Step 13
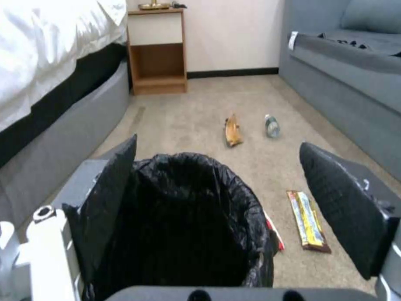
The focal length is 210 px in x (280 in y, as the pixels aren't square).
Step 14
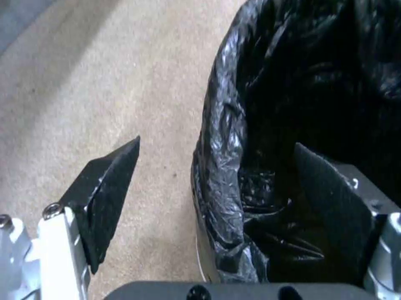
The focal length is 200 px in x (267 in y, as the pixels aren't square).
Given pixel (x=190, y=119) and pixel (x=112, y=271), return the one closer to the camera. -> pixel (x=112, y=271)
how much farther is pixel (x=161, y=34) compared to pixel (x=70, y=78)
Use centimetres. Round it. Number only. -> 7
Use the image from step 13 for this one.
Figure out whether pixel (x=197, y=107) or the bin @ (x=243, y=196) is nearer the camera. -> bin @ (x=243, y=196)
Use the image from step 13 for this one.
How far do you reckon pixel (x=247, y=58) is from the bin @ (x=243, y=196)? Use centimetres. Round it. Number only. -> 171
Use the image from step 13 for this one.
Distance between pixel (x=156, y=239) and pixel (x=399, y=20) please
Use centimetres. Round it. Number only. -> 152
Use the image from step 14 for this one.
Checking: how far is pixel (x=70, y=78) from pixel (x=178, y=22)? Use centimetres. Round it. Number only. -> 26
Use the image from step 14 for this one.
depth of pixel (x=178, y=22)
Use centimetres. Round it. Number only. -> 49
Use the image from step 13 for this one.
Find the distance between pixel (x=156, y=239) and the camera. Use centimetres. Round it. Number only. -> 42
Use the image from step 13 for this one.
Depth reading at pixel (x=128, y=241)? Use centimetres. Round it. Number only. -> 38
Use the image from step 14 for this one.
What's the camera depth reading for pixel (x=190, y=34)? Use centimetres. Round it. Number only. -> 48
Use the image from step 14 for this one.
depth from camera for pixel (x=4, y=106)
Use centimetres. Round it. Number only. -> 37
